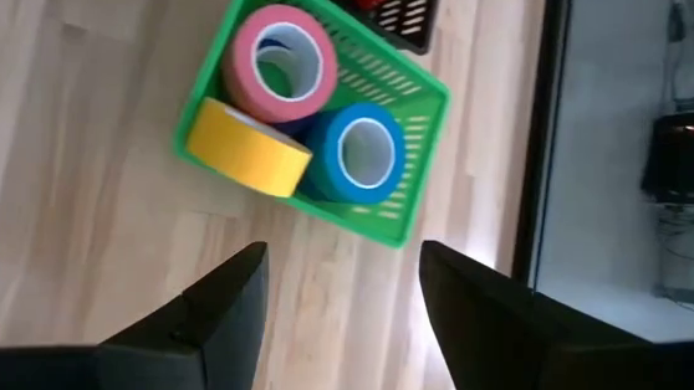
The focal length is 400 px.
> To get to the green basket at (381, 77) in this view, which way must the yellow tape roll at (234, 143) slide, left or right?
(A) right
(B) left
A
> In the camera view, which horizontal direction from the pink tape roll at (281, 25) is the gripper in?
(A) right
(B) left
A
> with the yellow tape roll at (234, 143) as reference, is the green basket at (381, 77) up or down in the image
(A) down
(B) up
B
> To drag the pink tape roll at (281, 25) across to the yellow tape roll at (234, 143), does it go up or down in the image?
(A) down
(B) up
A
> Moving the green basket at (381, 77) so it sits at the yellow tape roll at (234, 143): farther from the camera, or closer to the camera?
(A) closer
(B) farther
A
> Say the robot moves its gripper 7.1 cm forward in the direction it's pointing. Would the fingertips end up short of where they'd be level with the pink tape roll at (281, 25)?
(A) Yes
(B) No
A
